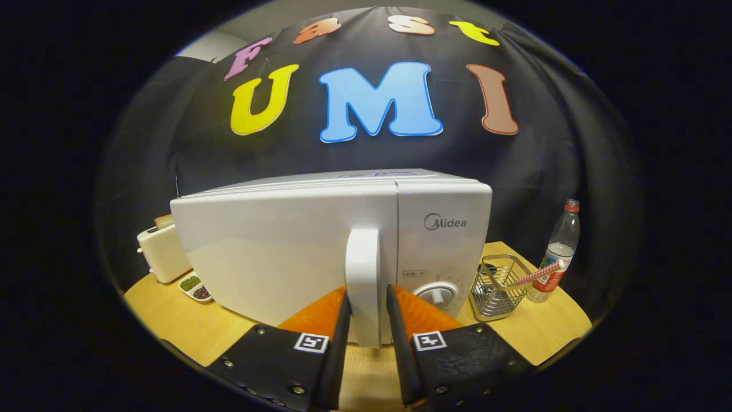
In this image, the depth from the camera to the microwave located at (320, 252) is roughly 5.2 inches.
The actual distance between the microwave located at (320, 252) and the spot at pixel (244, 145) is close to 24.7 inches.
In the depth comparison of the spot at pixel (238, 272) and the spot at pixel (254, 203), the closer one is the spot at pixel (254, 203).
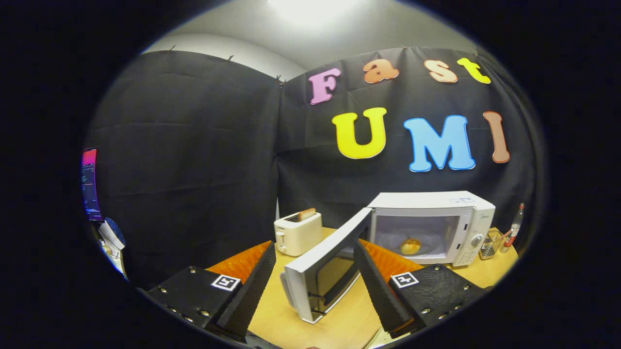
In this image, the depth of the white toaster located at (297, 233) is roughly 20.9 inches.
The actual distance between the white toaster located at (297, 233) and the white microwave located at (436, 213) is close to 17.7 inches.
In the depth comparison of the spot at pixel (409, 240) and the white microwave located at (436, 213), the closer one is the white microwave located at (436, 213).
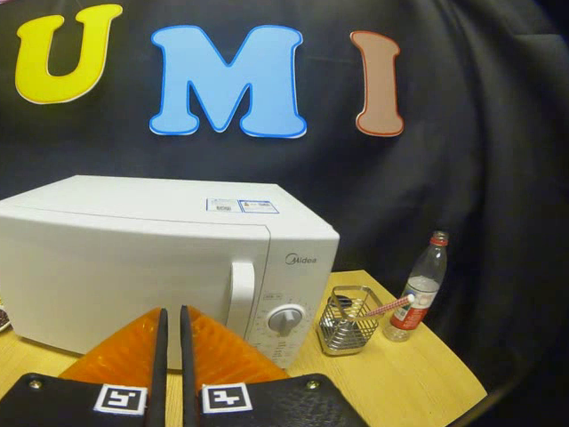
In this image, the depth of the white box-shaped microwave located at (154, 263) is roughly 9.7 inches.
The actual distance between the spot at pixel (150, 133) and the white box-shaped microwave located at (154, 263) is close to 17.5 inches.
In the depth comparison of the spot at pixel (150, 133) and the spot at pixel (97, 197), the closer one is the spot at pixel (97, 197).
